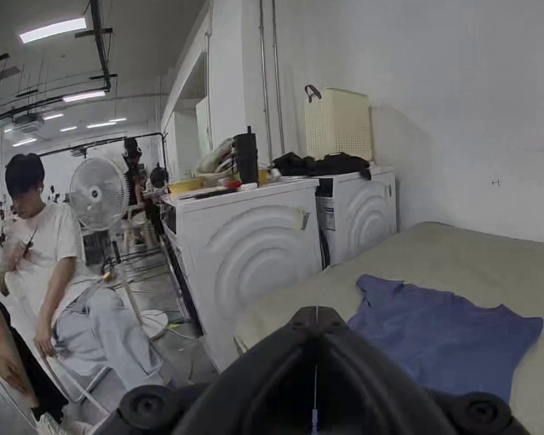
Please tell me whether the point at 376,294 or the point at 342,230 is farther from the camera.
the point at 342,230
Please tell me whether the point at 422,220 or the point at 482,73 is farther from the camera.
the point at 422,220
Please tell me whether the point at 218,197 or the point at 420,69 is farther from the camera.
the point at 420,69
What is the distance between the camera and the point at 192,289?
757mm
